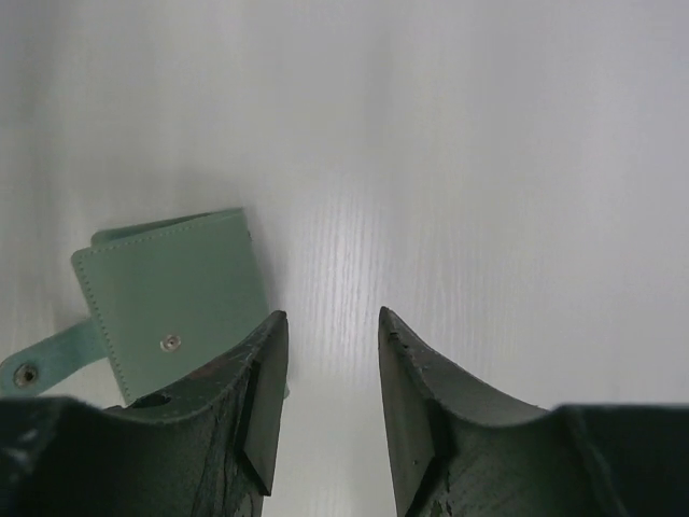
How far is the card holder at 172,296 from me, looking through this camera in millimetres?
Approx. 198 millimeters.
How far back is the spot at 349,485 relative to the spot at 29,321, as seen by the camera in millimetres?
Approx. 50 millimeters.
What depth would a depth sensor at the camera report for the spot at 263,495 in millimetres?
Approx. 99 millimeters.
